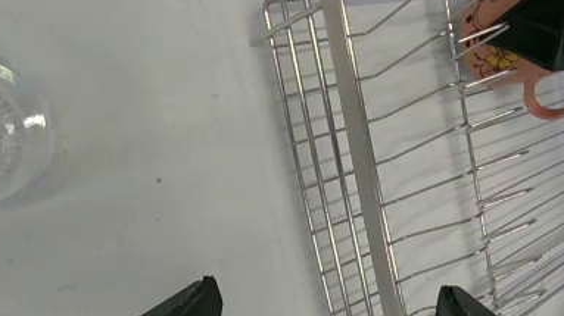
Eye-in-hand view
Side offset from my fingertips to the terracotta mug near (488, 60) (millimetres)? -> 111 to the right
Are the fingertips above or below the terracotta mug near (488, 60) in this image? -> below
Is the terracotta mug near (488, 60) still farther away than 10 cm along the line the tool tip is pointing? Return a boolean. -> true
